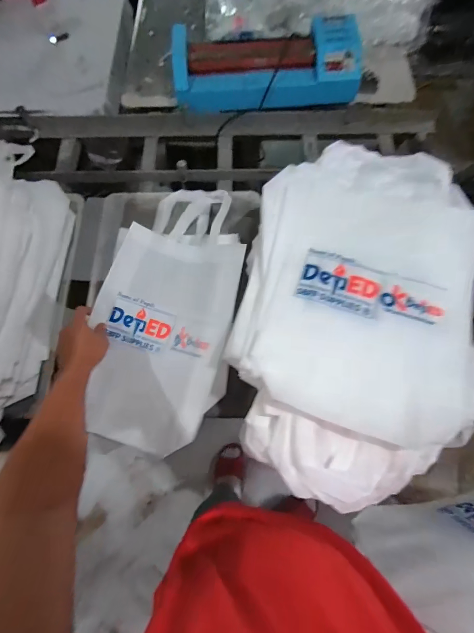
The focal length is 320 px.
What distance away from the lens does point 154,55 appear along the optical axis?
1013 mm

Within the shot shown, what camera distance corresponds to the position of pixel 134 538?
1280mm

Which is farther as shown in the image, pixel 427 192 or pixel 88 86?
pixel 88 86

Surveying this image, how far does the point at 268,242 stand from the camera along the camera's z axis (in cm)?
58.2

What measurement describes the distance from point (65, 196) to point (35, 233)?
15.5cm

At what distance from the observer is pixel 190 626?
0.23m

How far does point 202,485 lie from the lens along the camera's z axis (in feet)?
4.24

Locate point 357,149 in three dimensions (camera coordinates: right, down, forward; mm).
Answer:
(246, -342, 648)

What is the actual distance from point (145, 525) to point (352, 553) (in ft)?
3.60

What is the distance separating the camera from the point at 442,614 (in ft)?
1.51

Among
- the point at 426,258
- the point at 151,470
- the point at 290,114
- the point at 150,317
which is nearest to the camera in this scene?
the point at 426,258

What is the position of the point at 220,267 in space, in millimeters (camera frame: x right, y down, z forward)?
(-33, -98, 629)

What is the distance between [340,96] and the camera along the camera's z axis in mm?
869

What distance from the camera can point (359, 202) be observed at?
603 millimetres

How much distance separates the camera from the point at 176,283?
657mm

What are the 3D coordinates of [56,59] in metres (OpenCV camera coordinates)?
(-0.590, -0.836, 1.034)

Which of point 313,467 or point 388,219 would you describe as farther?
point 388,219

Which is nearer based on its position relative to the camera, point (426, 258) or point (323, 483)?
point (323, 483)

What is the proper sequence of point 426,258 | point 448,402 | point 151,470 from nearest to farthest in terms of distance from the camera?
point 448,402 < point 426,258 < point 151,470

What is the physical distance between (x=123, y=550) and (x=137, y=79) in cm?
172.2

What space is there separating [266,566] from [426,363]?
328mm

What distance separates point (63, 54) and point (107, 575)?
6.186 ft

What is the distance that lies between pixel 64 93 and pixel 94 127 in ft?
0.51
